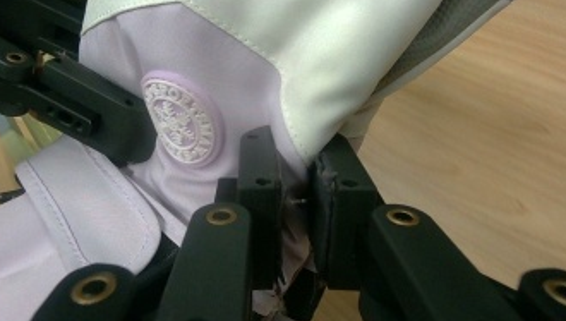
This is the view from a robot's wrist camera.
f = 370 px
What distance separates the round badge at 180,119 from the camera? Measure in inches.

about 3.7 in

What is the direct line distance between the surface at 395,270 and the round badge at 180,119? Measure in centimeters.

about 6.2 cm

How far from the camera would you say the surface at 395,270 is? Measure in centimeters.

about 6.3 cm

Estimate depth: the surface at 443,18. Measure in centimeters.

about 8.7 cm

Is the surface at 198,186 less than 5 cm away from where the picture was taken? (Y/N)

N

